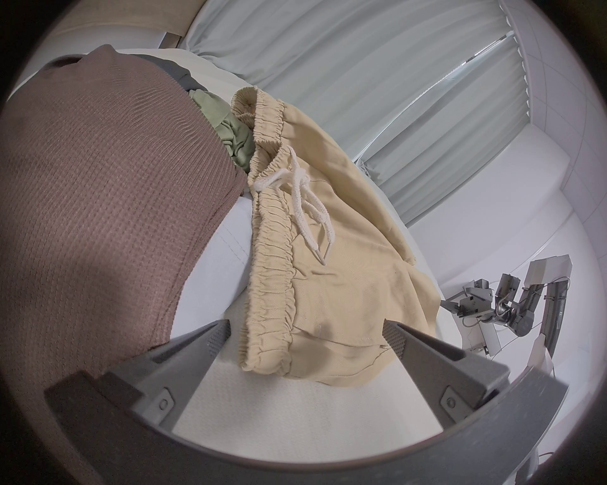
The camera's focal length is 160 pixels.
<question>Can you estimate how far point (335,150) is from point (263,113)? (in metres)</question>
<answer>0.083 metres.</answer>
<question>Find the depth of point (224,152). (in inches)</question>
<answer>4.1 inches.</answer>
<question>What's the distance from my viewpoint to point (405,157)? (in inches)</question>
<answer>47.4 inches.</answer>
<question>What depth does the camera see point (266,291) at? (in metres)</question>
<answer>0.091 metres.</answer>
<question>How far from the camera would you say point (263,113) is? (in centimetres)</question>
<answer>13.0 centimetres.</answer>
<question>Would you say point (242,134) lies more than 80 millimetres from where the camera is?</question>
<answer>Yep.</answer>
